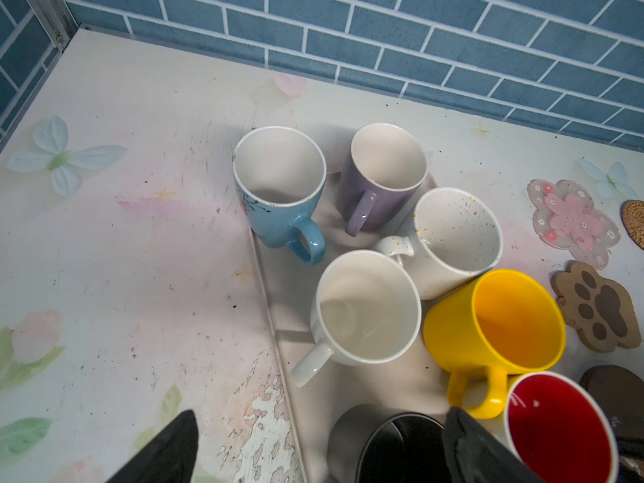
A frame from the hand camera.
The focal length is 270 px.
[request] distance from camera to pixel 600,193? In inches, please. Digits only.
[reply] 19
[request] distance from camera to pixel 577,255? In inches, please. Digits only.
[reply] 16
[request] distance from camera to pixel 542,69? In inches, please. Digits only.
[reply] 19
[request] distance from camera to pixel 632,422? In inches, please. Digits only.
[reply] 12
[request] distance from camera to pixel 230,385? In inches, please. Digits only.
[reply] 10
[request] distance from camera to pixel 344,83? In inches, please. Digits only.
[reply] 20
